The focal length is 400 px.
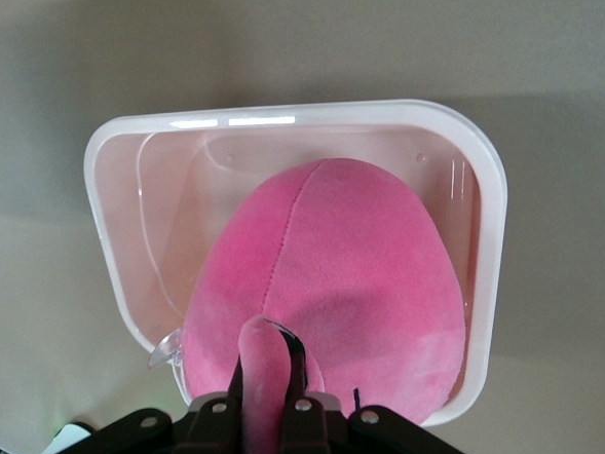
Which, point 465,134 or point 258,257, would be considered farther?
point 465,134

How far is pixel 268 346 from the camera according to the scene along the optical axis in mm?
125

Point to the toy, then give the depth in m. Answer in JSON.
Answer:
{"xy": [335, 280], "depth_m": 0.170}

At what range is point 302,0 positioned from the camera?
357 mm

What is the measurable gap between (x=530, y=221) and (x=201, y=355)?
0.311 m

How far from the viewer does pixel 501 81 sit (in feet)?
1.055

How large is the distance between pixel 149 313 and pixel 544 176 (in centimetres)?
39.1

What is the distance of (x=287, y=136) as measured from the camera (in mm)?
408

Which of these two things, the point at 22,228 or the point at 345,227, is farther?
the point at 22,228

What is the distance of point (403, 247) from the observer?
18.6cm

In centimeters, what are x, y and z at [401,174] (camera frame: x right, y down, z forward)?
(9.2, -5.0, 37.5)

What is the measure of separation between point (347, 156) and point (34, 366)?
0.819m

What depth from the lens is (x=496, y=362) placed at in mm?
411

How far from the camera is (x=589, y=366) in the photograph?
14.78 inches

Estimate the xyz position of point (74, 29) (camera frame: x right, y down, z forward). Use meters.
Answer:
(-0.272, -0.236, 0.467)

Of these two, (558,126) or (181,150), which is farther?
(181,150)

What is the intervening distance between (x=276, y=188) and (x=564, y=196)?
0.267 meters

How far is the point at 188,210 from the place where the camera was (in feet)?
1.471

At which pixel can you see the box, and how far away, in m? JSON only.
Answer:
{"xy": [110, 207], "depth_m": 0.353}
